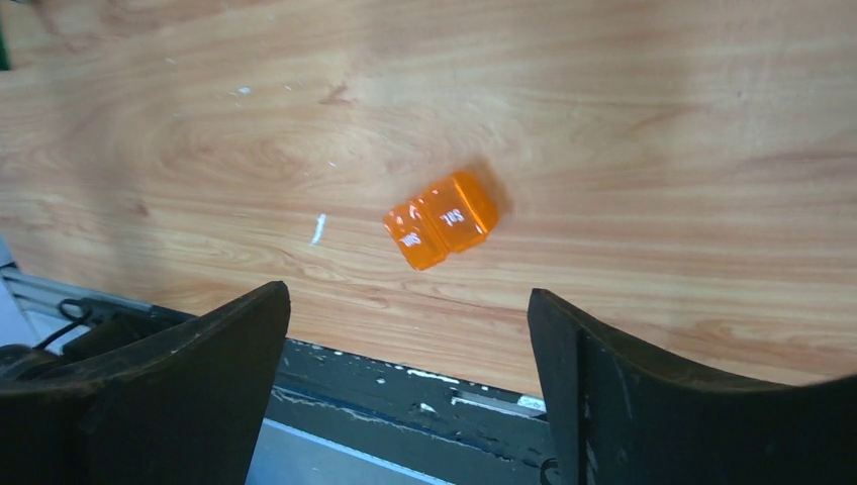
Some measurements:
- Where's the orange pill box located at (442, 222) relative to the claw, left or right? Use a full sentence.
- For alignment with the orange pill box located at (442, 222), the direction of travel is right.
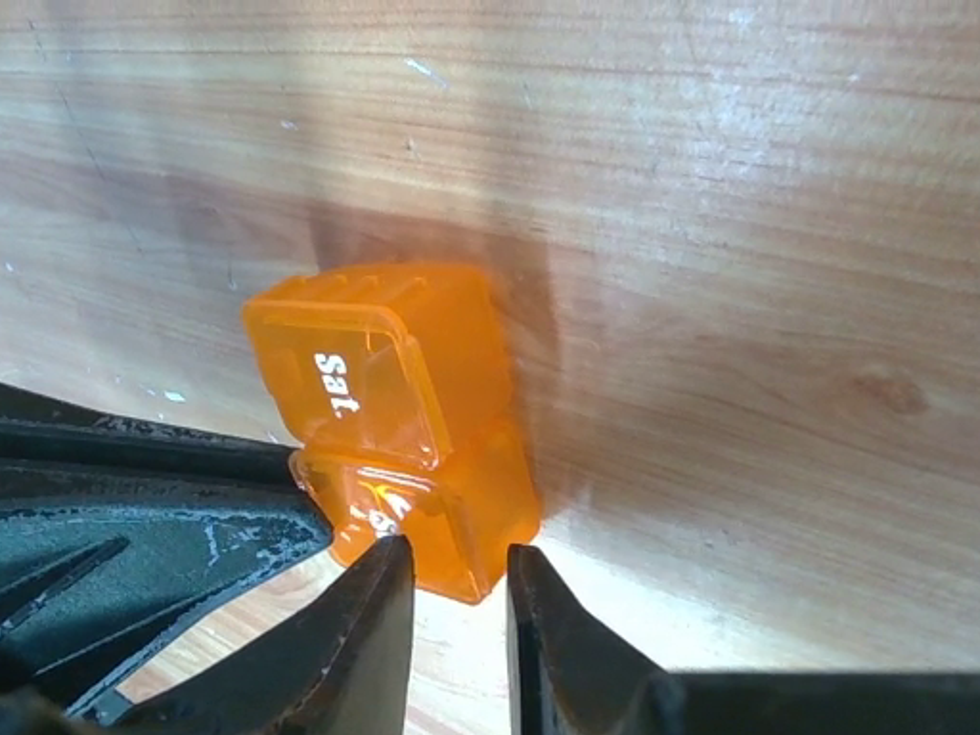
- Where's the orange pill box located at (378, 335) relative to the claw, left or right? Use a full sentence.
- For alignment with the orange pill box located at (378, 335), the direction of travel is left.
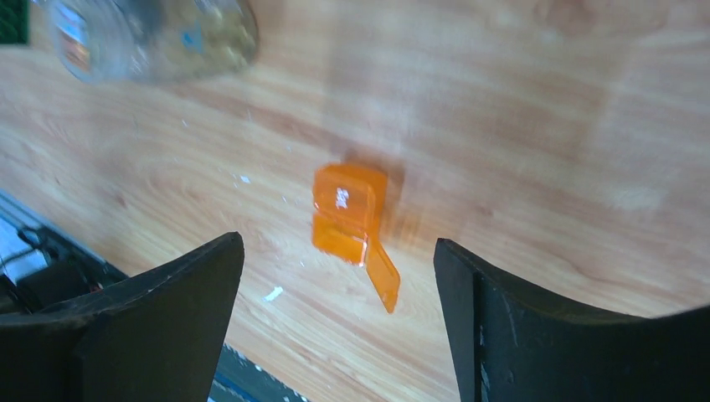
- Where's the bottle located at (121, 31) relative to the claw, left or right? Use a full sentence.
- For alignment with the bottle located at (121, 31), the direction of travel is left.
